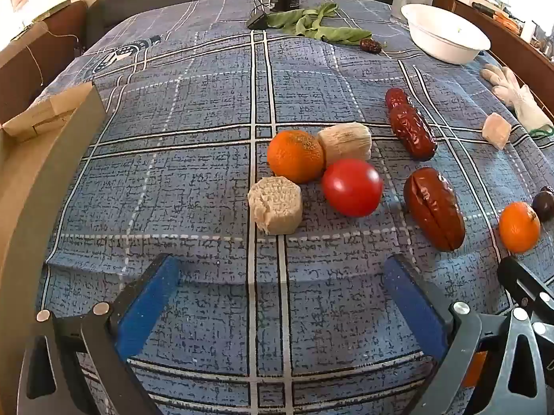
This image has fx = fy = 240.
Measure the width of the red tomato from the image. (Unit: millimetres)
31 mm.
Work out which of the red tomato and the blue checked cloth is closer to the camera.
The red tomato.
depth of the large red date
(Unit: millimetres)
105 mm.
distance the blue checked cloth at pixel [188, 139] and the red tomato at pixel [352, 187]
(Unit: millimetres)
117 mm.
